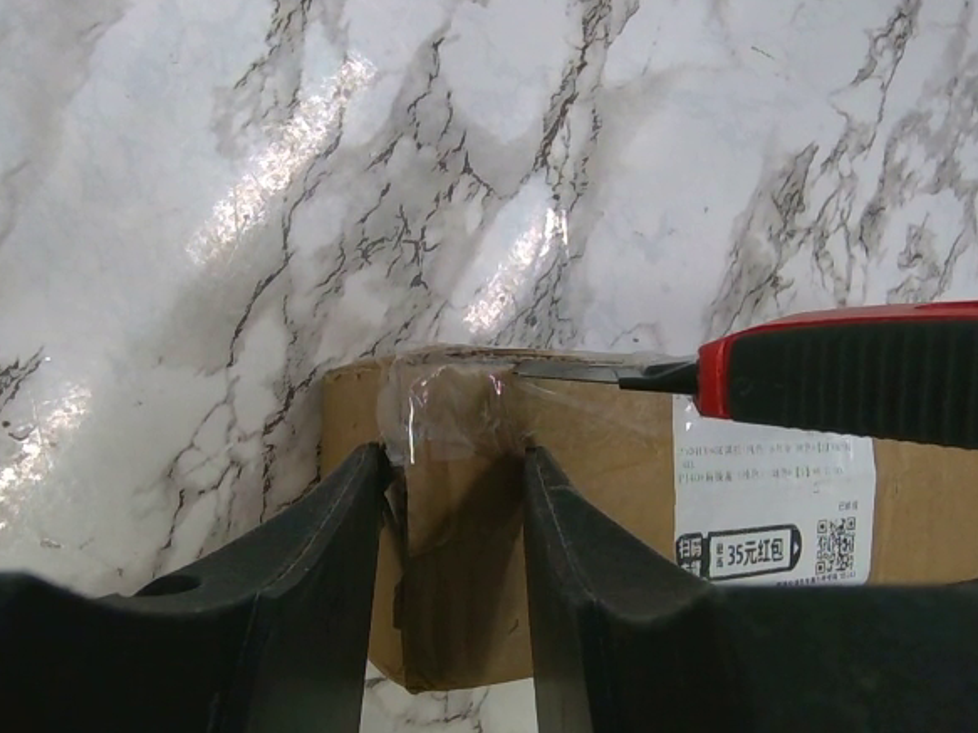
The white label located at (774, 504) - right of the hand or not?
Yes
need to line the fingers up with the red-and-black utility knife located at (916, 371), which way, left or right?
right
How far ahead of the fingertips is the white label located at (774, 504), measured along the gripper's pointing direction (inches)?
0.3
